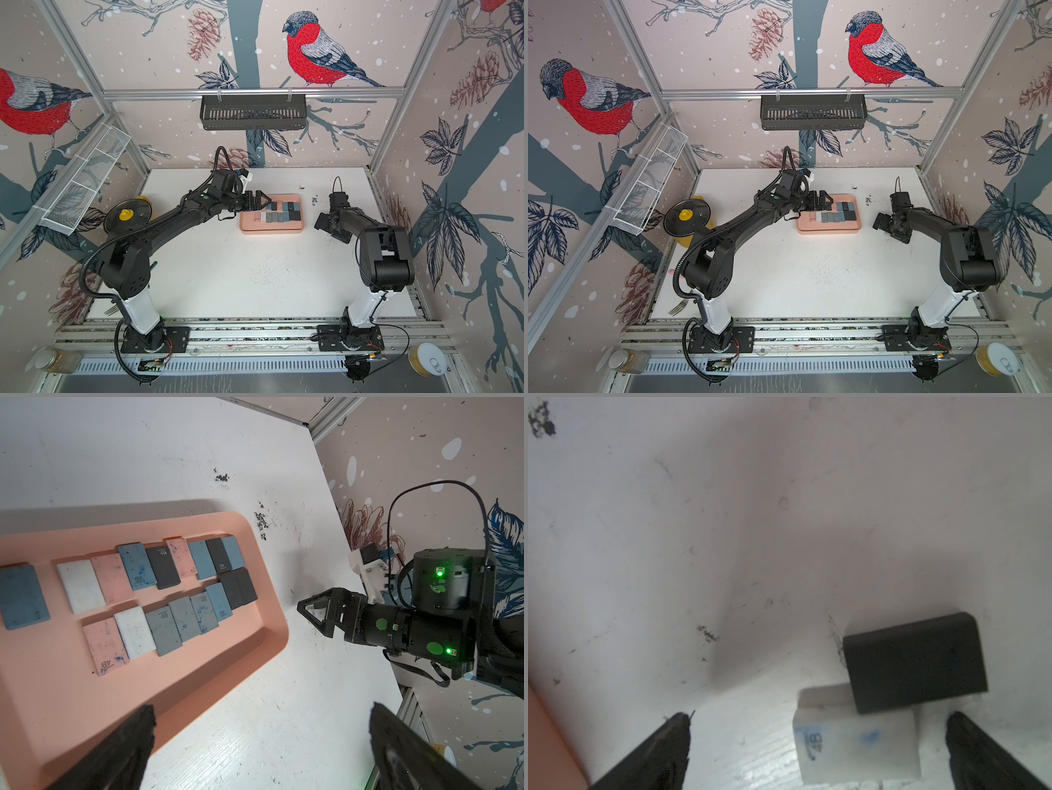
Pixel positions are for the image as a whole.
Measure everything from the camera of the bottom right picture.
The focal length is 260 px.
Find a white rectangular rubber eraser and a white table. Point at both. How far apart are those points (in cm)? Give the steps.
White rectangular rubber eraser: pixel (855, 745), depth ≈ 9.4 cm
White table: pixel (851, 470), depth ≈ 9.2 cm
Difference across the image ≈ 9.2 cm
Depth difference = 9.4 − 9.2 = 0.2 cm
Distance = √(difference across the image² + depth difference²) = √(9.2² + 0.2²) = 9.2 cm
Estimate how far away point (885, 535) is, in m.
0.093
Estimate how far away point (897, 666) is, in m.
0.089
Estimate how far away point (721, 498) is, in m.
0.098
